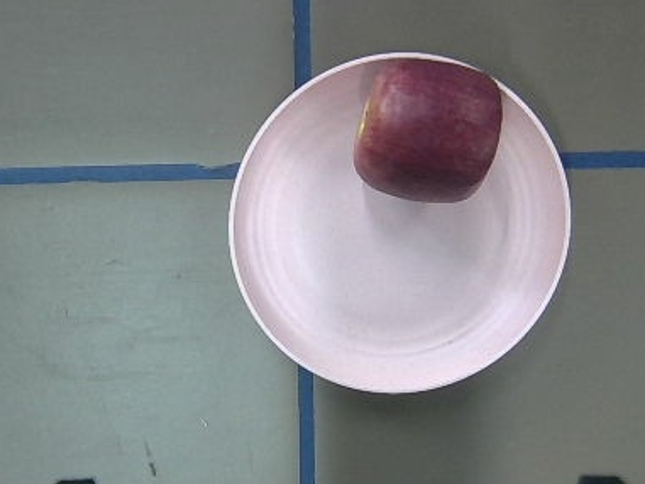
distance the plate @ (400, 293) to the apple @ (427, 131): 12.4 cm
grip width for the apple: 6.9 cm
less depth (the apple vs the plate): The apple
